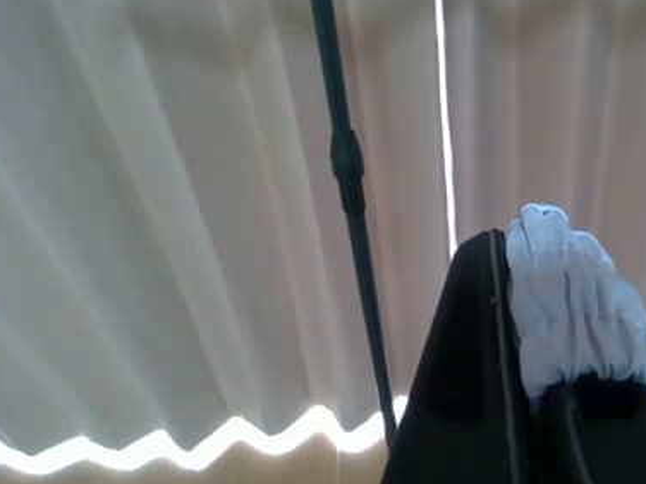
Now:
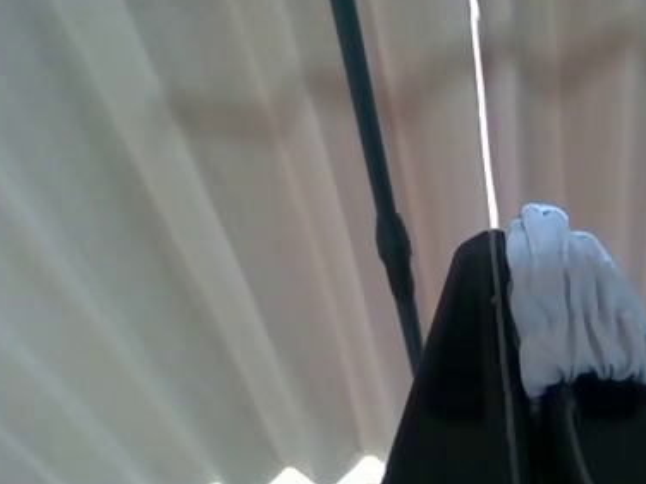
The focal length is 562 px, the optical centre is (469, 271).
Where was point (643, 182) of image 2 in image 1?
[592, 137]
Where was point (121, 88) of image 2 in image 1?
out of view
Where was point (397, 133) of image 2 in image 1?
[358, 70]
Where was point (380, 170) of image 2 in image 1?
[339, 82]
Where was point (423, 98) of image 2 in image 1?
[384, 36]
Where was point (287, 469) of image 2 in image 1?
[235, 416]
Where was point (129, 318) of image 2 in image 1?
[76, 245]
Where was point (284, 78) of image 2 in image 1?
[247, 2]
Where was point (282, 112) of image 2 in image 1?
[244, 38]
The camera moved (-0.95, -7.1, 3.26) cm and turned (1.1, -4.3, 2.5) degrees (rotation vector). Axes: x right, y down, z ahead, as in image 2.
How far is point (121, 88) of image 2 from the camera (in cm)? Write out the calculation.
Same point in image 1: out of view, so can't triangulate
Depth by eye ≈ 67.0 cm
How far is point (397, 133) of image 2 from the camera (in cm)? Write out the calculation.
Same point in image 1: (358, 70)
Lens distortion: small
Corrected for the turn = (358, 70) rotated by (-1.1, 4.3, -2.5) degrees = (394, 88)
Disparity in y = 88 − 133 = -45 px
Pixels from centre = 88 − 271 = -183 px
Depth = (focal length × move down − pixels from centre × move ahead) ÷ disparity = (562 × (-7.1) − (-183) × 3.26) ÷ (-45) = (-3990.2 − (-596.58)) ÷ (-45) = -3393.62 ÷ (-45) = 75.4 cm
